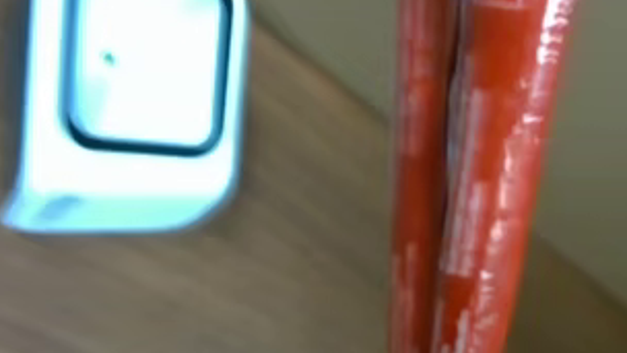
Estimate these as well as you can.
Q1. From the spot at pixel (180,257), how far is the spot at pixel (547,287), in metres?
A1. About 0.347 metres

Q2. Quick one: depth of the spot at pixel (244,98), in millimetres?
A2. About 428 millimetres

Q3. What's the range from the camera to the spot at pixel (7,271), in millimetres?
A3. About 328 millimetres

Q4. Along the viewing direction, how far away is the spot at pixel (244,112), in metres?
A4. About 0.425 metres

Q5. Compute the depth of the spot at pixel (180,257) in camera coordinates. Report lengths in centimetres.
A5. About 37.9 centimetres

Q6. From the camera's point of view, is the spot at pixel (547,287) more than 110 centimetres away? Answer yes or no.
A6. No

